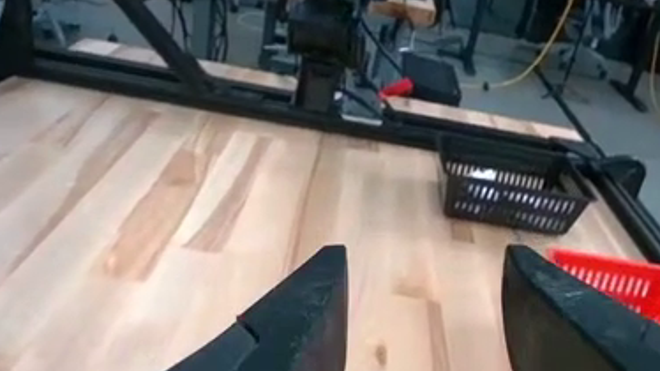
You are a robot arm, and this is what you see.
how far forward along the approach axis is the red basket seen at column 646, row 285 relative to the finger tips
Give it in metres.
Around 0.307 metres to go.
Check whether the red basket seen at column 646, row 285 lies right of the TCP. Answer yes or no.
Yes.
